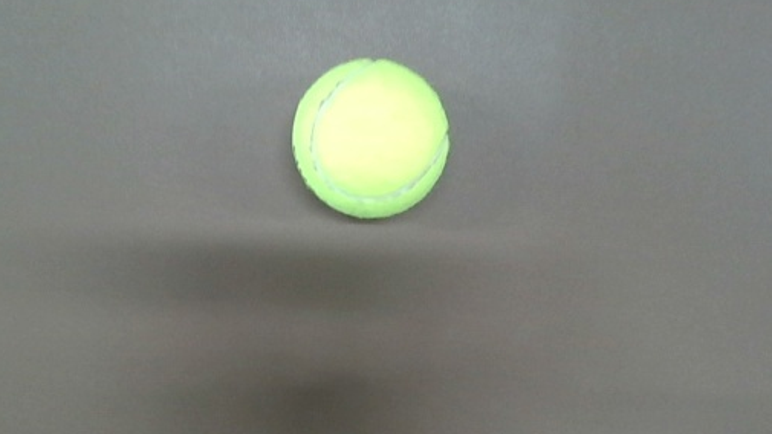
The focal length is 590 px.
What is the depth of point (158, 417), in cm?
30.0
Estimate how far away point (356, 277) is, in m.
0.289
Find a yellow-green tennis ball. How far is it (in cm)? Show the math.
Location: (370, 123)
Edge pixels: (370, 60), (370, 217)
Size in pixels = 217 - 60 = 157 px
Actual size ~ 6.3 cm
Depth = focal length * actual size / size in pixels = 590 * 6.3 / 157 = 23.7 cm
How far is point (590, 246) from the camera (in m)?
0.287
